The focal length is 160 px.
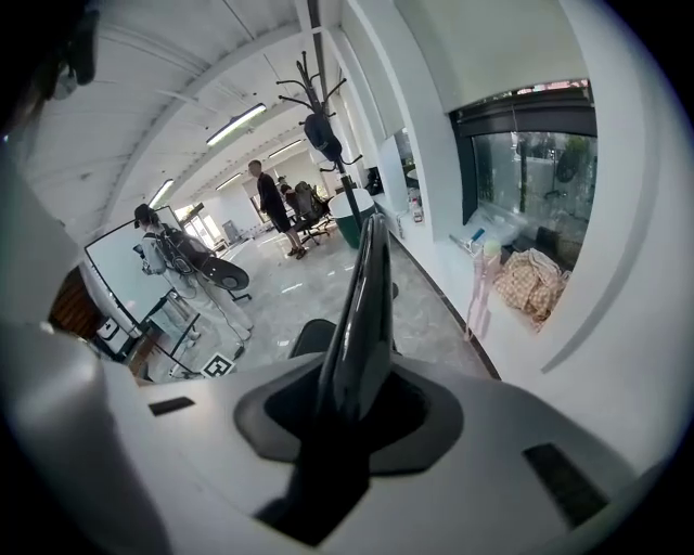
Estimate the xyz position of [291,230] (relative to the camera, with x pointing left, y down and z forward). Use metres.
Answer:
(1.000, -0.744, 2.690)

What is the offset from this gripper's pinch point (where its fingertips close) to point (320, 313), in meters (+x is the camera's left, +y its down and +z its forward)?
(0.259, 0.322, 1.374)

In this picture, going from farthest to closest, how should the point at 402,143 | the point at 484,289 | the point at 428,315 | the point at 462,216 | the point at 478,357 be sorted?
the point at 402,143 → the point at 428,315 → the point at 462,216 → the point at 478,357 → the point at 484,289

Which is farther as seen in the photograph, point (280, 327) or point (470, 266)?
point (280, 327)

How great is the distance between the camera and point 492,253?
20.24 inches

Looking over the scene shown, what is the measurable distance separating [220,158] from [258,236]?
8.185ft

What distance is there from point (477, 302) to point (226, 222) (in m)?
6.026

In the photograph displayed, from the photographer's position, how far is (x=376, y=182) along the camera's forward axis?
275.8cm

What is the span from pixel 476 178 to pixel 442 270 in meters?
0.615

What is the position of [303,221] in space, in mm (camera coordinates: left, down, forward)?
(889, -1002, 3024)

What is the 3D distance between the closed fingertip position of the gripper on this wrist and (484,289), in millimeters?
768

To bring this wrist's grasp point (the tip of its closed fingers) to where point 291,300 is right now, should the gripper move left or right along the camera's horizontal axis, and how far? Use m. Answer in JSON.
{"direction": "left", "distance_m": 0.665}

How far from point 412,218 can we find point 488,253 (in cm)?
85.5

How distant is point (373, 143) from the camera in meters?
1.381

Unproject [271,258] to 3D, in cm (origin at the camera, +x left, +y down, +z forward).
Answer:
(167.9, -32.3, 334.8)

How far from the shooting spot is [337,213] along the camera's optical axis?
2183 millimetres

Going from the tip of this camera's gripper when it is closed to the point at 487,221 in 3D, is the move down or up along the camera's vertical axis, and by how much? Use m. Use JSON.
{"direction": "up", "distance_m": 0.348}

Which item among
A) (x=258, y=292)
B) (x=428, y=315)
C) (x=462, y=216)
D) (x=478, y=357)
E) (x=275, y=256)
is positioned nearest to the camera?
(x=478, y=357)

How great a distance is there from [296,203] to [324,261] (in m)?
1.519

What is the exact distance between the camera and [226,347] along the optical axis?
1486mm

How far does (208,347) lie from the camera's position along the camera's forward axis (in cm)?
158.2

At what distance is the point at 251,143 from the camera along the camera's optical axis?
3066 millimetres

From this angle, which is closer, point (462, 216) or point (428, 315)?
point (462, 216)

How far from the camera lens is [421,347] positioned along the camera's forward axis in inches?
35.78

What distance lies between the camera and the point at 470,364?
27.89 inches

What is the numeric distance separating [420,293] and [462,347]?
54.2 centimetres

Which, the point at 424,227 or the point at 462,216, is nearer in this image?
the point at 462,216
